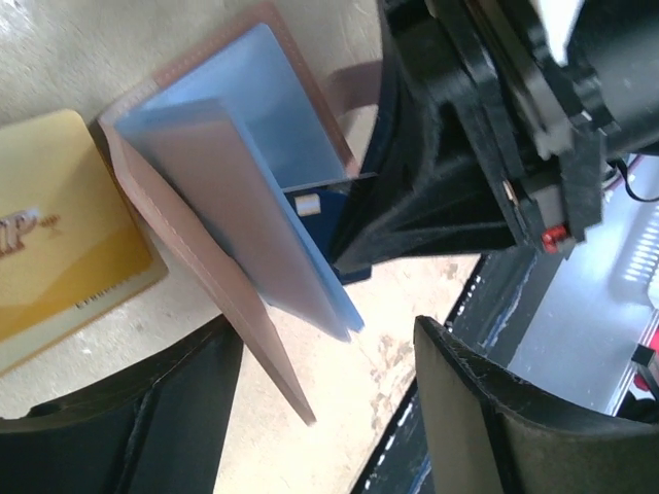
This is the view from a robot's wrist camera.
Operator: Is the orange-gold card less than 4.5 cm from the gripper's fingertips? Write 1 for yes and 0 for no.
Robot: 0
